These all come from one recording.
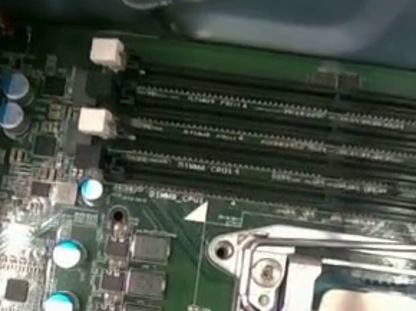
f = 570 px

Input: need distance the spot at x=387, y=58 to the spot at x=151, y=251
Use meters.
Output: 0.093 m
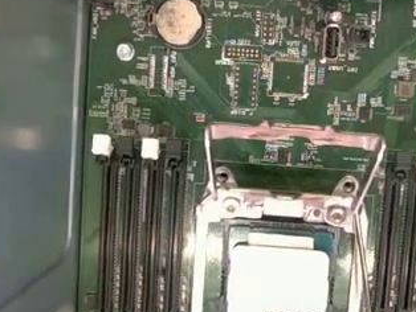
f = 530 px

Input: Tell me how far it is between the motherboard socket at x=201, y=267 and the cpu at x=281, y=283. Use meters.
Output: 0.037 m
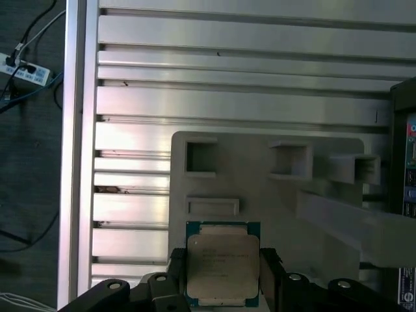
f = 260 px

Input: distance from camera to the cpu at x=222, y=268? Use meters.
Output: 0.150 m
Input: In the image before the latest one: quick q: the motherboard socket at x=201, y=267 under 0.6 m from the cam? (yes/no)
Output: yes
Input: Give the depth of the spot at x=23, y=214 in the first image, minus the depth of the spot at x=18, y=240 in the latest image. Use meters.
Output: -0.911 m
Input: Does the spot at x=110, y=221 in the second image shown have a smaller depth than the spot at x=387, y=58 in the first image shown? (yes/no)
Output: no
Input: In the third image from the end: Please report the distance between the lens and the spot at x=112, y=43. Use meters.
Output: 0.161 m
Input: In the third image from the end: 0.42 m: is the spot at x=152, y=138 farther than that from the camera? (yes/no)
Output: no
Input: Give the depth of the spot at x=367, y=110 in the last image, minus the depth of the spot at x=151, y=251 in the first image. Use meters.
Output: 0.134 m
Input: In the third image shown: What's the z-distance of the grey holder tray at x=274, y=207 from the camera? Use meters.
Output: 0.286 m
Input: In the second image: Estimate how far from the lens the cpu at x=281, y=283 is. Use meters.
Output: 0.230 m
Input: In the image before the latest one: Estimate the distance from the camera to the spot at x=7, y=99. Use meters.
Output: 0.177 m
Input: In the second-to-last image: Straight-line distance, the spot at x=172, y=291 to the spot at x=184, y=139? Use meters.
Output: 0.069 m
